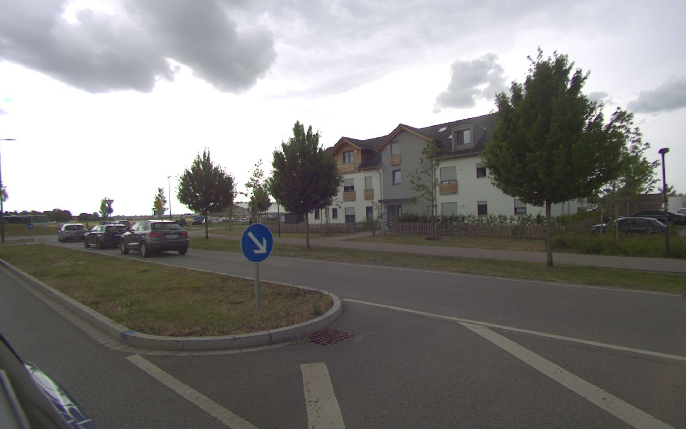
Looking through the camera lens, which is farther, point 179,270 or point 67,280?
point 179,270

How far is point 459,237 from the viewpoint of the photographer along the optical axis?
23.9 metres

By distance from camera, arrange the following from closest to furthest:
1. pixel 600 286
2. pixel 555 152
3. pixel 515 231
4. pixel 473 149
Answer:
pixel 600 286, pixel 555 152, pixel 515 231, pixel 473 149

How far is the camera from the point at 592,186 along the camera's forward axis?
447 inches

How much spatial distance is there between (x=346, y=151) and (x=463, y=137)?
12.4 metres

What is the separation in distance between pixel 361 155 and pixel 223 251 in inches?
829

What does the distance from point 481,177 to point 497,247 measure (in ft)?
35.3

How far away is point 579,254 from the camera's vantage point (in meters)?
15.2

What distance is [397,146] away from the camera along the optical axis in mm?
32659

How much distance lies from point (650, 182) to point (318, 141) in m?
31.2

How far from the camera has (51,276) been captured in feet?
30.0

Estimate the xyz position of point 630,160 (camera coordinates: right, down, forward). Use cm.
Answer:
(869, -152, 1059)

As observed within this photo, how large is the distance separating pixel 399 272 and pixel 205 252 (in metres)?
11.3

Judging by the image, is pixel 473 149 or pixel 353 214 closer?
pixel 473 149

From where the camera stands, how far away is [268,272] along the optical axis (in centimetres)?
1015

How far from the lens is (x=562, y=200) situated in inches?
458

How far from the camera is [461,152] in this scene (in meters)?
28.3

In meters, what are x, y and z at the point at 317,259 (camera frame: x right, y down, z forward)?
(-0.76, 1.64, 13.14)

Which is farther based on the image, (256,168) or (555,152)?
(256,168)

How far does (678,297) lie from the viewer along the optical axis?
602 centimetres

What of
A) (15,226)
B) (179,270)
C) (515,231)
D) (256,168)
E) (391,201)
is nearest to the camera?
(179,270)

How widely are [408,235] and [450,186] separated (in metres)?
5.76

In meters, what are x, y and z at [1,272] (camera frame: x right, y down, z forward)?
(-10.61, 1.81, 11.27)
